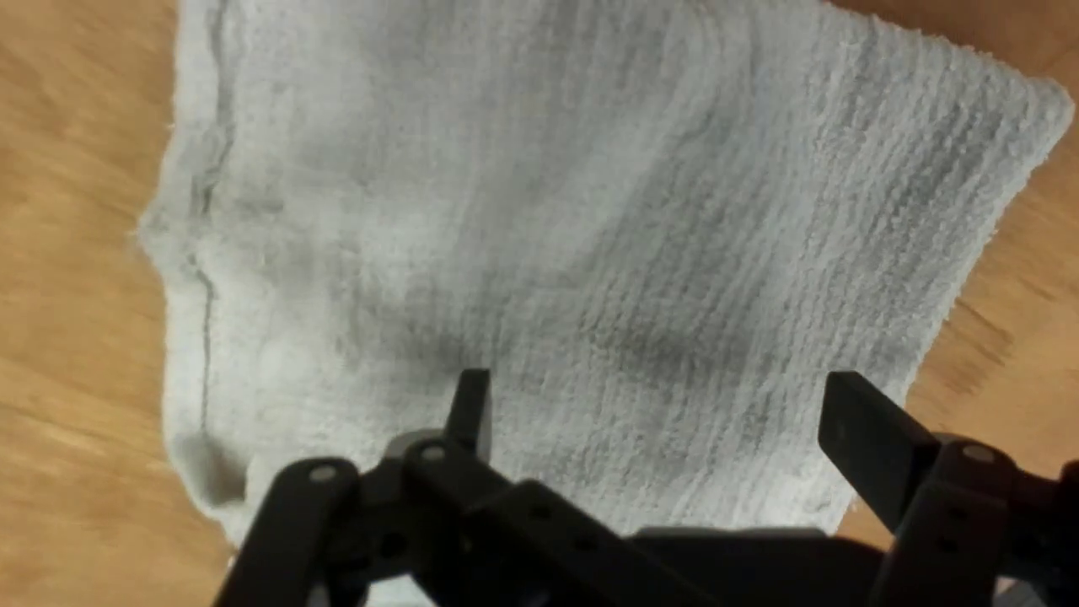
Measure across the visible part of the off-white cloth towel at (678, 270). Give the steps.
True size ≈ 19.9 cm
Edges: (158, 270), (968, 270)
Apparent size = 968 − 158 = 810 px
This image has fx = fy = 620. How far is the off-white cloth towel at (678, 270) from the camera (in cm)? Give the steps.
Depth = focal length × true size / apparent size = 620 × 19.9 / 810 = 15.2 cm
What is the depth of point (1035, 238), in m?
0.180
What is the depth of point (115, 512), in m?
0.183
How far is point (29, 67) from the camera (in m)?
0.131
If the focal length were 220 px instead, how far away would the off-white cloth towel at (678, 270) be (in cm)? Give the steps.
Depth = focal length × true size / apparent size = 220 × 19.9 / 810 = 5.4 cm
